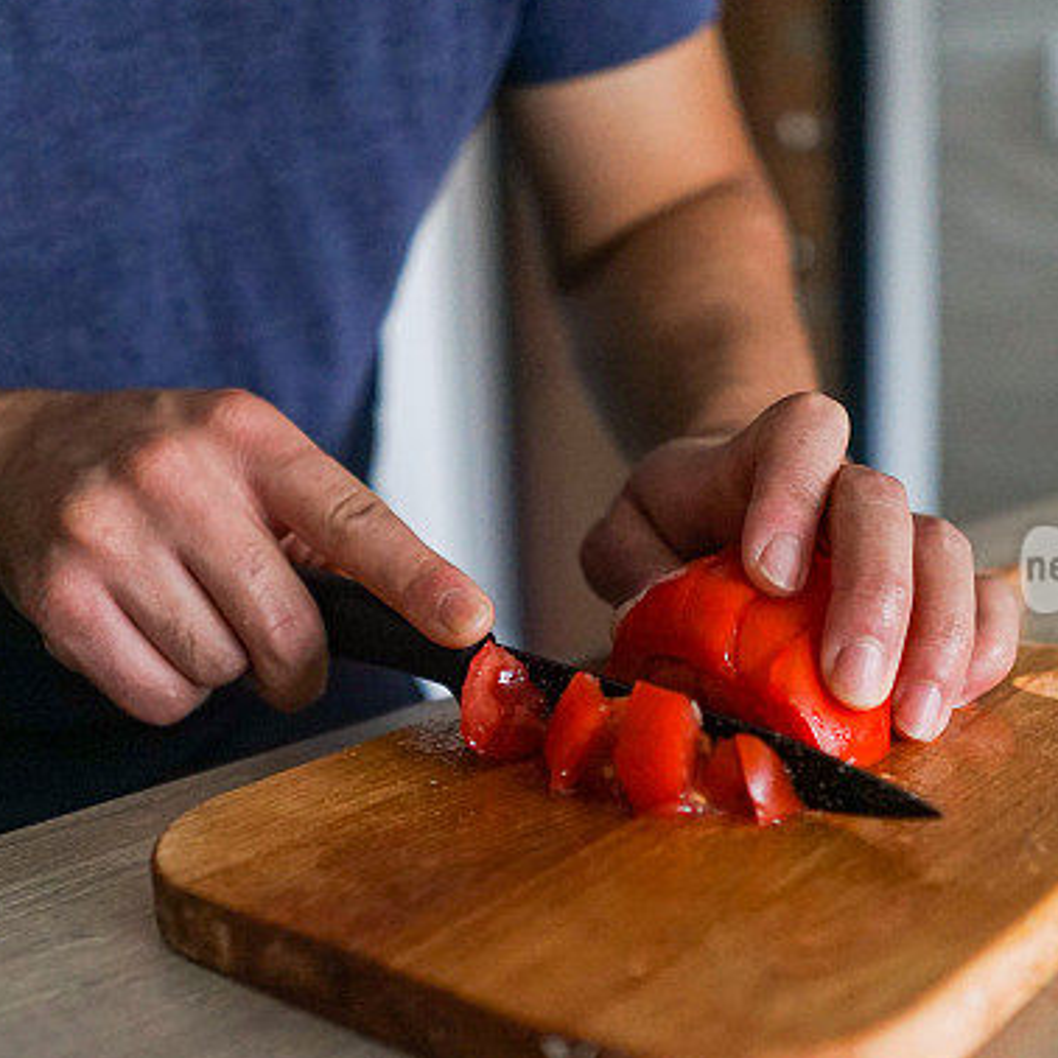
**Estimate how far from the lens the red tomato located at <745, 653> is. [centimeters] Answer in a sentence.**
In this image, the depth of the red tomato located at <745, 653> is roughly 64.0 cm.

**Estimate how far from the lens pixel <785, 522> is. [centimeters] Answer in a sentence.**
In this image, the depth of pixel <785, 522> is roughly 65.3 cm.

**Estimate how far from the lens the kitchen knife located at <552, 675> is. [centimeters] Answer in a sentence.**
In this image, the depth of the kitchen knife located at <552, 675> is roughly 65.2 cm.

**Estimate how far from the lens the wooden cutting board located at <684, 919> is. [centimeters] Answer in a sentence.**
In this image, the depth of the wooden cutting board located at <684, 919> is roughly 53.4 cm.

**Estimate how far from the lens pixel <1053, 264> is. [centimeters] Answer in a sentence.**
In this image, the depth of pixel <1053, 264> is roughly 137.0 cm.

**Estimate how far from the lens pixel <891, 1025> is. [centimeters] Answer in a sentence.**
In this image, the depth of pixel <891, 1025> is roughly 48.2 cm.

